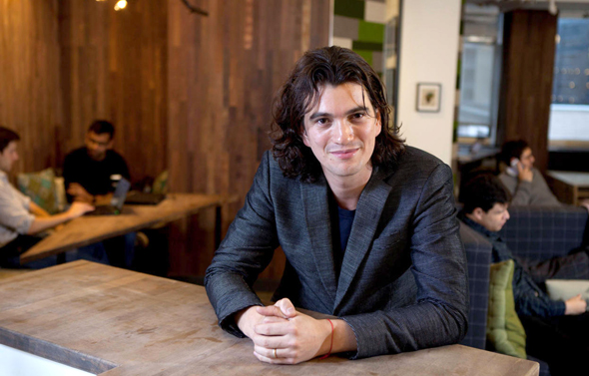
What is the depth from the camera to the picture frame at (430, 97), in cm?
497.3
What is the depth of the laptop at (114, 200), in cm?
385.4
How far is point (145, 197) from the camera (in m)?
4.207
